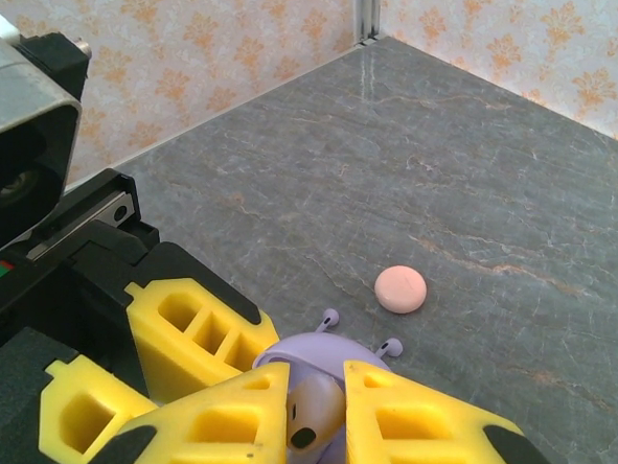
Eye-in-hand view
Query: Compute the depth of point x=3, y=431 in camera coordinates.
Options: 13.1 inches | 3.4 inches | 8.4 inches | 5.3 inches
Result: 3.4 inches
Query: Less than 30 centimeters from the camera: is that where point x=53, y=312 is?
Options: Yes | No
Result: Yes
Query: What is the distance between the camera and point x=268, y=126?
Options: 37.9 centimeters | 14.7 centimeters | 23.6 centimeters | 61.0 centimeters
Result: 61.0 centimeters
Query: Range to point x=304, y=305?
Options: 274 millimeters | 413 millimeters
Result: 413 millimeters
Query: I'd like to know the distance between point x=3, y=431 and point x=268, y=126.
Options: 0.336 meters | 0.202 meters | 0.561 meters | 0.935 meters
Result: 0.561 meters
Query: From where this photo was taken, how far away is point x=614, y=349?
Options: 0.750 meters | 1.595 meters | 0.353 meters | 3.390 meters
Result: 0.353 meters
